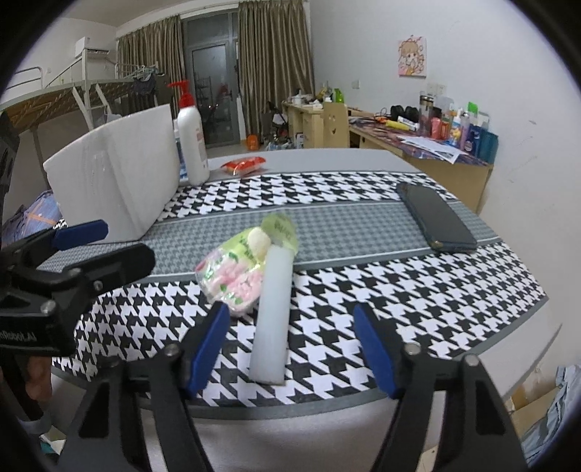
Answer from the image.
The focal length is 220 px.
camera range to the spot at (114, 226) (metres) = 0.223
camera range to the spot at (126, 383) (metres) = 0.053
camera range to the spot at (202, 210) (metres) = 0.293
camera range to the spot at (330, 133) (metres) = 1.083
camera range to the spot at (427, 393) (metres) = 0.048
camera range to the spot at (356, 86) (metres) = 1.676
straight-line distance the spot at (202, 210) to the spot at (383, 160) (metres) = 0.398
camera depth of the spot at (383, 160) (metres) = 0.451
